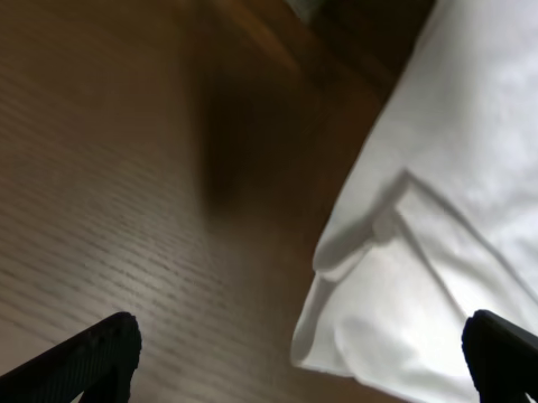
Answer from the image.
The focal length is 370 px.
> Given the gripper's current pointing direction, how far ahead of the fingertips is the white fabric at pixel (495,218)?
roughly 12.0 centimeters
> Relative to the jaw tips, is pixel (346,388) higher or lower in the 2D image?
lower
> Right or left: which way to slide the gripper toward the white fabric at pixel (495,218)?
right
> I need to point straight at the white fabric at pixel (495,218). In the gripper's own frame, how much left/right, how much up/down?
right: 11.6 centimeters, then down: 3.2 centimeters
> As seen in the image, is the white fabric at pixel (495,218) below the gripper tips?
no
